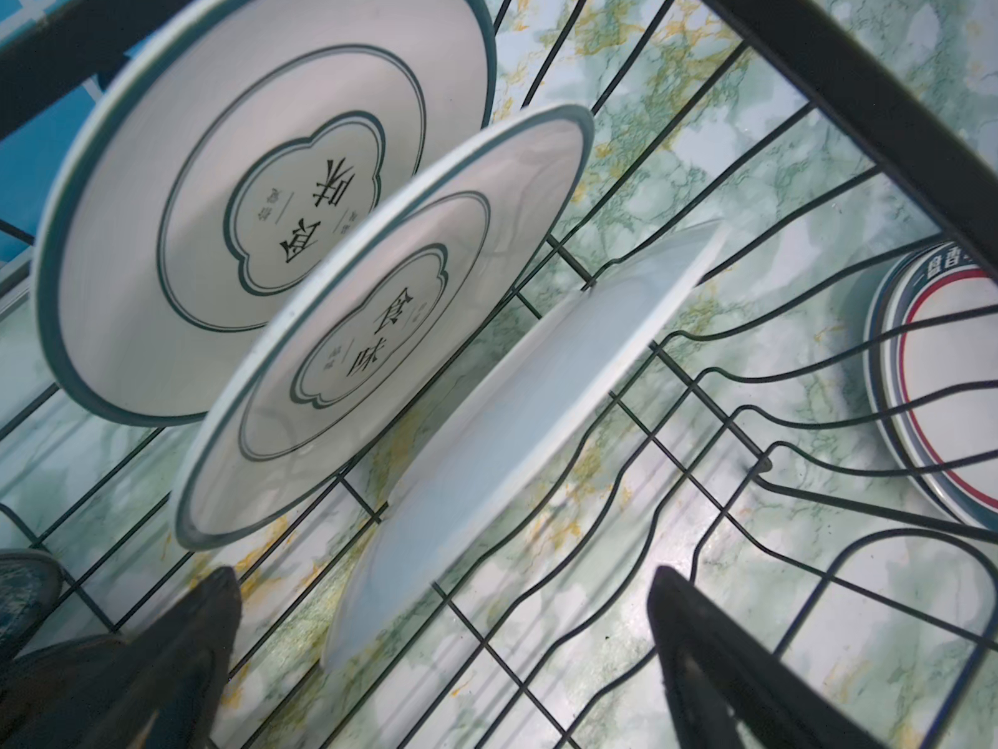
[request] Would the NumPy slice img[:, :img.shape[1] // 2] include the part of the dish rack at (704, 477)?
[reply] No
[request] Would the part of the dish rack at (704, 477) be in the half of this photo touching the neighbouring image if the neighbour went on the left?
[reply] No
